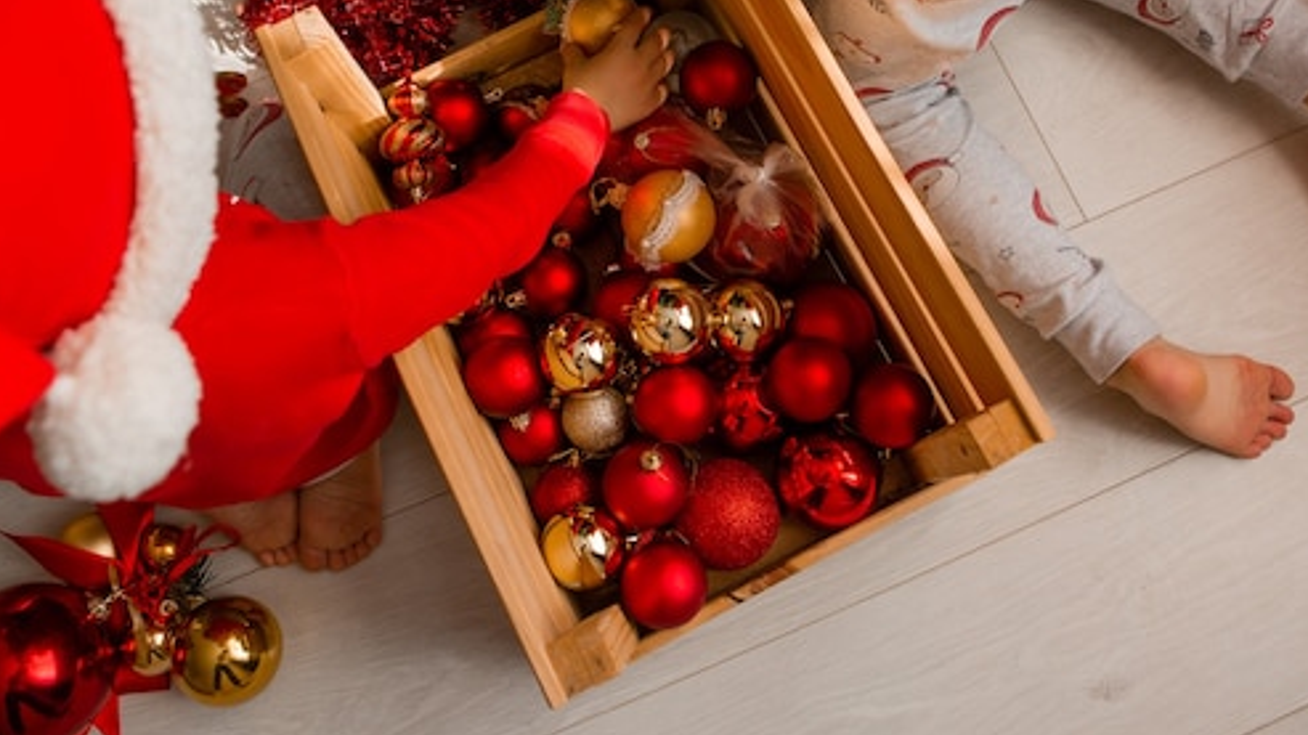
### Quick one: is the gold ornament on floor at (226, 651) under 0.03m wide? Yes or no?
No

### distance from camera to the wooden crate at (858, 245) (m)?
1.132m, roughly.

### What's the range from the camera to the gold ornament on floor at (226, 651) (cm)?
Looks like 113.3cm.

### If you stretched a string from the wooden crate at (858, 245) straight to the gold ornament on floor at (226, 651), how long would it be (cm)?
The distance is about 52.2cm.

